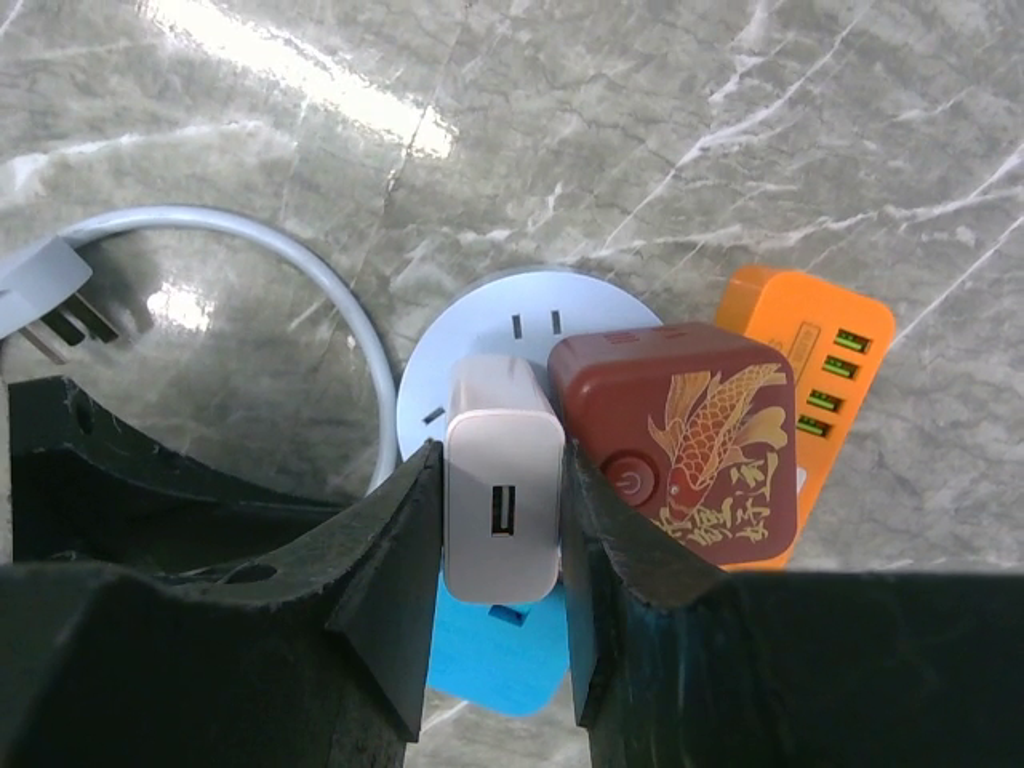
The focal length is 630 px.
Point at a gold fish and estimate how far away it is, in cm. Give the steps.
Location: (680, 440)
Edge pixels: (660, 446), (781, 430)
Size in pixels = √((781 − 660)² + (446 − 430)²) = 122 px
Actual size ≈ 3.1 cm
Distance = focal length × actual size ÷ size in pixels = 630 × 3.1 ÷ 122 = 16.0 cm
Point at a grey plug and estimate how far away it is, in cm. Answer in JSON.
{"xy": [40, 296], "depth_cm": 19.4}
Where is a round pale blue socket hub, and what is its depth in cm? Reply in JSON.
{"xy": [528, 312], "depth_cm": 20.0}
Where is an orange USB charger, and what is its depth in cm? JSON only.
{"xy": [808, 360], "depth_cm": 20.5}
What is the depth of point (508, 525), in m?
0.14
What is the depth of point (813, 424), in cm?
20.9
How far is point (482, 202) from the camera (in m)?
0.22
